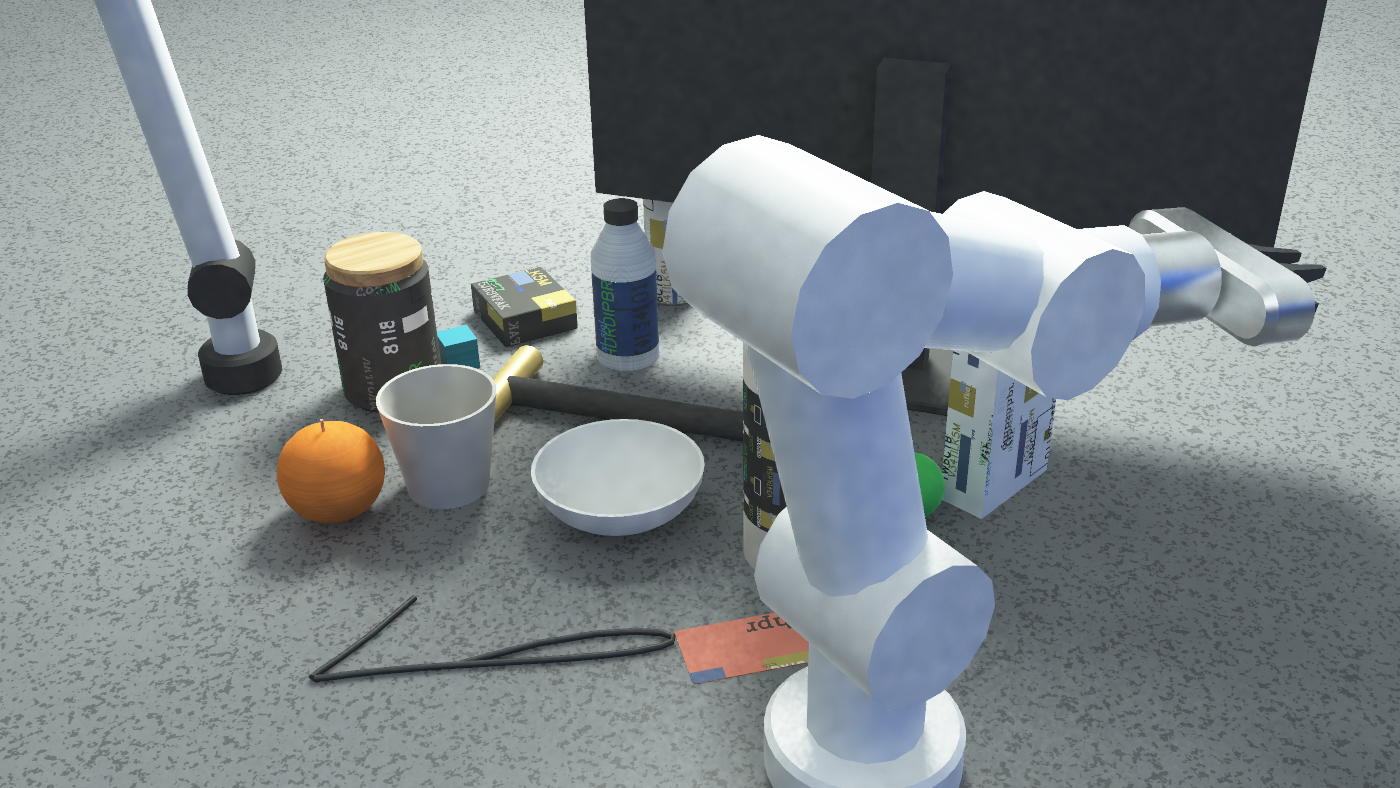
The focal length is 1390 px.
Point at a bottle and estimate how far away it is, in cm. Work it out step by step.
Pixel: (624, 290)
Edges: (620, 198), (627, 370)
Apparent size = √((627 − 620)² + (370 − 198)²) = 172 px
Actual size ≈ 15.7 cm
Depth = focal length × actual size ÷ apparent size = 1390 × 15.7 ÷ 172 = 126.9 cm
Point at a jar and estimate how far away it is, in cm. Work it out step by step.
Pixel: (379, 312)
Edges: (332, 329), (433, 312)
Apparent size = √((433 − 332)² + (329 − 312)²) = 102 px
Actual size ≈ 8.5 cm
Depth = focal length × actual size ÷ apparent size = 1390 × 8.5 ÷ 102 = 115.8 cm
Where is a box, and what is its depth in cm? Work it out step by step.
Pixel: (524, 306)
Edges: (479, 317), (570, 295)
Apparent size = √((570 − 479)² + (317 − 295)²) = 94 px
Actual size ≈ 8.9 cm
Depth = focal length × actual size ÷ apparent size = 1390 × 8.9 ÷ 94 = 131.6 cm
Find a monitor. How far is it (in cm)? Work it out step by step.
Pixel: (968, 104)
Edges: (591, 123), (1300, 123)
Apparent size = 1300 − 591 = 709 px
Actual size ≈ 58.6 cm
Depth = focal length × actual size ÷ apparent size = 1390 × 58.6 ÷ 709 = 114.9 cm
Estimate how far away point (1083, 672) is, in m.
0.910
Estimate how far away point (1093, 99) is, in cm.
108.5
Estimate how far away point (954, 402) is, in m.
1.027
